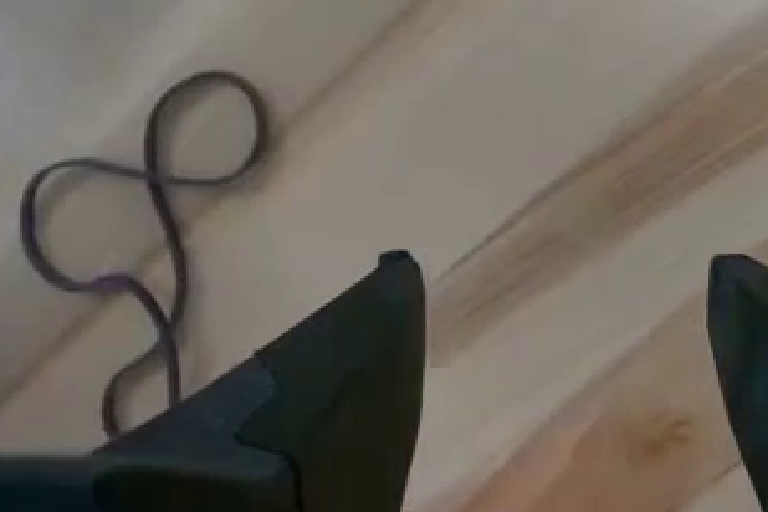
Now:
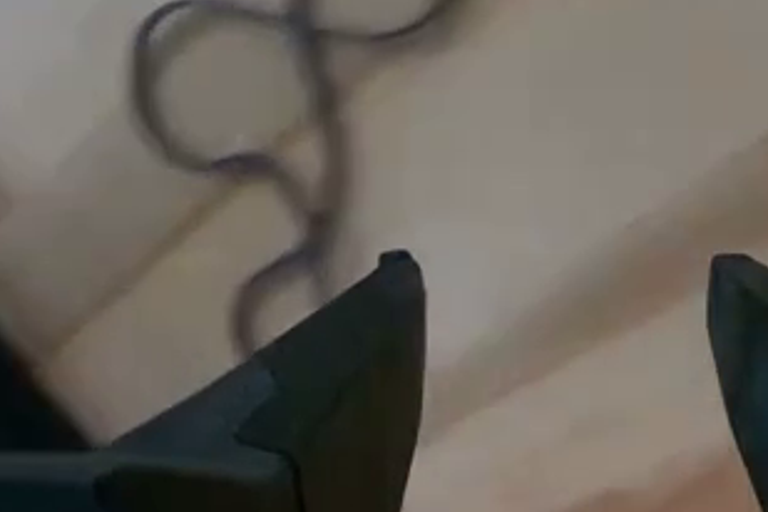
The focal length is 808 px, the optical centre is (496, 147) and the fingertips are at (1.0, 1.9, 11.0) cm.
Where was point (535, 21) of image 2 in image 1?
[323, 166]
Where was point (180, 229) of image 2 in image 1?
[63, 336]
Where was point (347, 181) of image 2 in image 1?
[192, 293]
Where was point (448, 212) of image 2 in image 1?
[271, 312]
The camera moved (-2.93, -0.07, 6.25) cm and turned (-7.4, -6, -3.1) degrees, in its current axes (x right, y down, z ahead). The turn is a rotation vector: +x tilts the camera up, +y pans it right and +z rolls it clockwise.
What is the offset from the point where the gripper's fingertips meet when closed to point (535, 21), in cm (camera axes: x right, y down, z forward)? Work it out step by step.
Match in image 1: (323, 166)
Lens distortion: small
Without the rotation = (323, 166) rotated by (7.4, 6, 3.1) degrees = (411, 55)
Parallax in x = 411 - 535 = -124 px
Pixels from centre = 411 - 496 = -85 px
Depth = (focal length × move right - pixels from centre × move ahead) / parallax = (808 × (-2.93) - (-85) × 6.25) / (-124) = (-2367.44 - (-531.25)) / (-124) = -1836.19 / (-124) = 14.8 cm
Right of the camera = (x - centre x) × depth / focal length = (535 - 496) × 14.8 / 808 = 0.7 cm
Down from the camera = (y - centre y) × depth / focal length = (21 - 147) × 14.8 / 808 = -2.3 cm
From the fingertips = (right, down, depth) - fingertips = (0.7, -2.3, 14.8) - (1.0, 1.9, 11.0) = (-0.3, -4.2, 3.8) cm
Between the fingers? no
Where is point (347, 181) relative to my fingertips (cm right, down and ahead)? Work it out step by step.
Match in image 1: (192, 293)
Lens distortion: small
Without the rotation = (192, 293) rotated by (7.4, 6, 3.1) degrees = (284, 170)
Parallax in x = 284 - 347 = -63 px
Pixels from centre = 284 - 496 = -212 px
Depth = (focal length × move right - pixels from centre × move ahead) / parallax = (808 × (-2.93) - (-212) × 6.25) / (-63) = (-2367.44 - (-1325)) / (-63) = -1042.44 / (-63) = 16.5 cm
Right of the camera = (x - centre x) × depth / focal length = (347 - 496) × 16.5 / 808 = -3.0 cm
Down from the camera = (y - centre y) × depth / focal length = (181 - 147) × 16.5 / 808 = 0.7 cm
From the fingertips = (right, down, depth) - fingertips = (-3.0, 0.7, 16.5) - (1.0, 1.9, 11.0) = (-4.0, -1.2, 5.5) cm
Between the fingers? no
